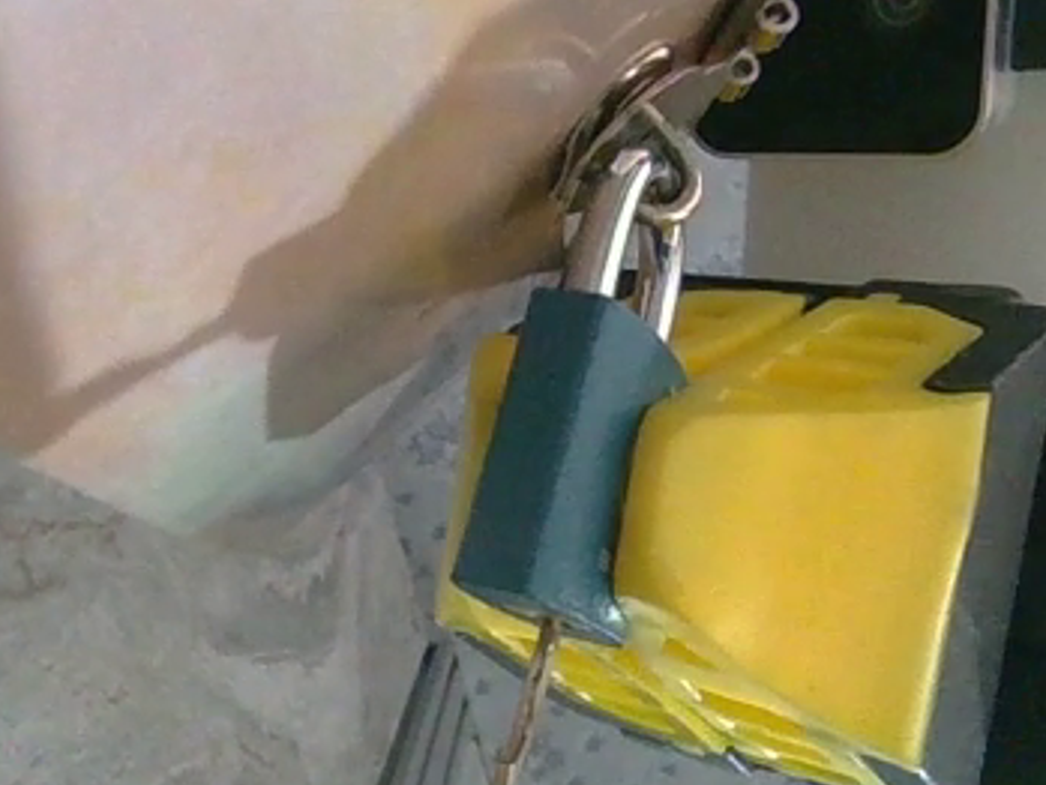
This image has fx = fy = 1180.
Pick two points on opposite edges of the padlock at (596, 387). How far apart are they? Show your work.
Physical size ≈ 1.3 cm
Edges: (510, 366), (656, 402)
Size in pixels = √((656 - 510)² + (402 - 366)²) = 150 px
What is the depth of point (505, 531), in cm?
9.3
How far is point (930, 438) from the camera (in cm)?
10.2
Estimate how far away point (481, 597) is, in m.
0.096
